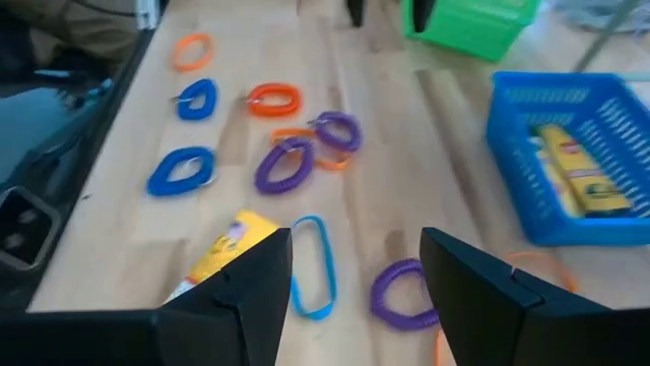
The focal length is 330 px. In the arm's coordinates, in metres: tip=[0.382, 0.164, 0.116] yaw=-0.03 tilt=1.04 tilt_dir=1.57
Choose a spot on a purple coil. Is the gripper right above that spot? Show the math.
Purple coil: at (269, 187)
Where the gripper would land: (357, 337)
Gap right in the picture ≈ -0.066 m
Gap up in the picture ≈ 0.111 m
Picture right, in the arm's axes = (cos(yaw), sin(yaw)) = (cos(-0.03), sin(-0.03)) = (1.000, -0.030)
Picture up, in the arm's axes = (-sin(yaw), cos(yaw)) = (0.030, 1.000)
Move = gap right * picture right + gap up * picture up = -0.066 * (1.000, -0.030) + 0.111 * (0.030, 1.000) = (-0.063, 0.113) m
Goal = tip + move = (0.382, 0.164) + (-0.063, 0.113) = (0.319, 0.277) m
Length of the move = sqrt((-0.063)^2 + 0.113^2) = 0.129 m
Lined up (within 0.02 m)? 0.129 >= 0.02, so no
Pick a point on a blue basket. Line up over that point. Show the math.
Blue basket: at (585, 102)
Where the gripper would land: (357, 337)
Gap right in the picture ≈ 0.219 m
Gap up in the picture ≈ 0.196 m
Picture right, in the arm's axes = (cos(yaw), sin(yaw)) = (cos(-0.03), sin(-0.03)) = (1.000, -0.030)
Picture up, in the arm's axes = (-sin(yaw), cos(yaw)) = (0.030, 1.000)
Move = gap right * picture right + gap up * picture up = 0.219 * (1.000, -0.030) + 0.196 * (0.030, 1.000) = (0.225, 0.189) m
Goal = tip + move = (0.382, 0.164) + (0.225, 0.189) = (0.607, 0.353) m
Length of the move = sqrt(0.225^2 + 0.189^2) = 0.294 m
Lined up already (within 0.02 m)? 0.294 >= 0.02, so no
